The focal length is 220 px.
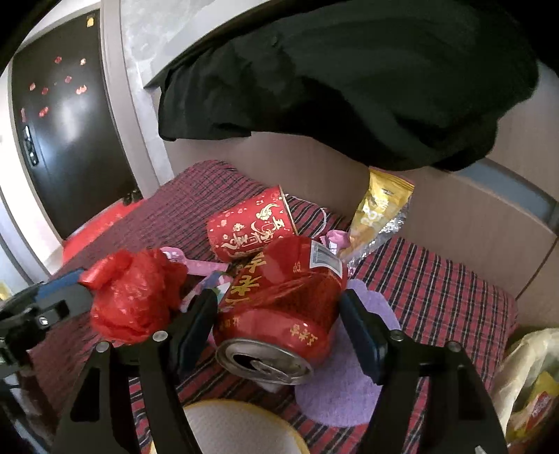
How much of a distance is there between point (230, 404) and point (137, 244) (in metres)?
0.28

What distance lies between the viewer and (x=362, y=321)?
8.3 cm

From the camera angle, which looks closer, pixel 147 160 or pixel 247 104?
pixel 247 104

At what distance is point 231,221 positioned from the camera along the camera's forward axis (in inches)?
7.92

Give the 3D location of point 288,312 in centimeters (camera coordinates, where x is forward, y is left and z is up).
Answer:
(8.8, -0.5, -3.3)

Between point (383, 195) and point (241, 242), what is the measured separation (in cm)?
13.8

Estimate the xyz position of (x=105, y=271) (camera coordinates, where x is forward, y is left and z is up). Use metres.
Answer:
(0.112, 0.119, -0.024)

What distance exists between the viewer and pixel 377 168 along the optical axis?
0.17 m

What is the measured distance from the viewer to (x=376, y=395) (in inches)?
3.65

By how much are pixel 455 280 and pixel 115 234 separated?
0.51m

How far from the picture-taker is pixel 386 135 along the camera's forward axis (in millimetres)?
135

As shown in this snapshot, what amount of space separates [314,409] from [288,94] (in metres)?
0.26

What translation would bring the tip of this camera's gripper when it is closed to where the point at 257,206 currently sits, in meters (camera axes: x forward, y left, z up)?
(0.069, 0.020, 0.064)

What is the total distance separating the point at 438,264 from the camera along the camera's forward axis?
0.18 metres

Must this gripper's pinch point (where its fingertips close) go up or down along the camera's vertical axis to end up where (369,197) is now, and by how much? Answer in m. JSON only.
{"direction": "up", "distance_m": 0.074}

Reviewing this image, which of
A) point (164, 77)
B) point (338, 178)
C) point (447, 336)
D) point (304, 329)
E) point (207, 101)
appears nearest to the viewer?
point (304, 329)

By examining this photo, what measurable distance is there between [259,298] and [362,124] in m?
0.14

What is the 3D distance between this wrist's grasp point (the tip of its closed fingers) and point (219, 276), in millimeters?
76

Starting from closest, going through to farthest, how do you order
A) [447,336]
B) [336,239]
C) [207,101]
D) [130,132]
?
[447,336], [336,239], [207,101], [130,132]

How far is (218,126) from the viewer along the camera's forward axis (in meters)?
0.33

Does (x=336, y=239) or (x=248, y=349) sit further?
(x=336, y=239)

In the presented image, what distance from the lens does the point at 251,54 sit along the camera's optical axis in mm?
193

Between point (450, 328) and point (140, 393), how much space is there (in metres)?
0.28

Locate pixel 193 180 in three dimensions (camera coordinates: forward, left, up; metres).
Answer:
(0.381, 0.163, 0.107)

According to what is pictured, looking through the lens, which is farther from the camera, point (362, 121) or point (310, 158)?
point (310, 158)

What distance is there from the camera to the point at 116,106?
48.9 cm

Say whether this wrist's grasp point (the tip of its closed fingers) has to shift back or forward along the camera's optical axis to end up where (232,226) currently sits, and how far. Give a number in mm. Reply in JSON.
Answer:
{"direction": "forward", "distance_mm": 70}
